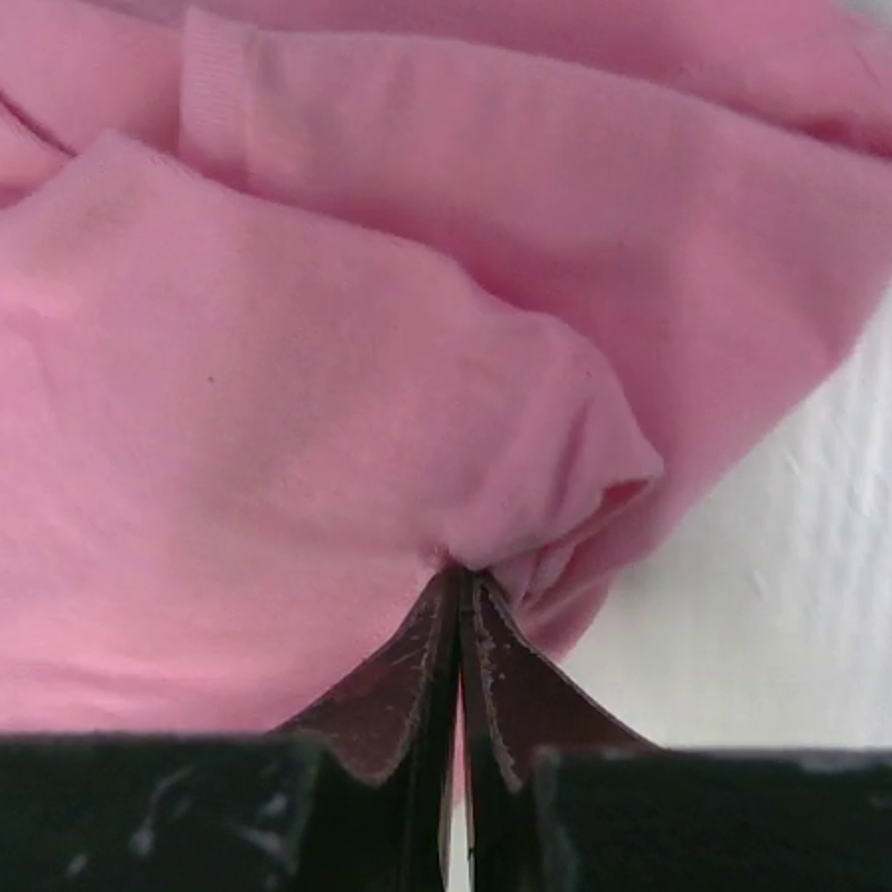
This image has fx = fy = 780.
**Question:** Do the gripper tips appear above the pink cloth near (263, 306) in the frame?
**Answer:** no

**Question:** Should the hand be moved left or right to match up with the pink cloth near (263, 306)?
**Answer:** left

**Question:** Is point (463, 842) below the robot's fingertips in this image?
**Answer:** yes

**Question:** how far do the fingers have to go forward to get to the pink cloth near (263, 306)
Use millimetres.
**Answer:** 24 millimetres

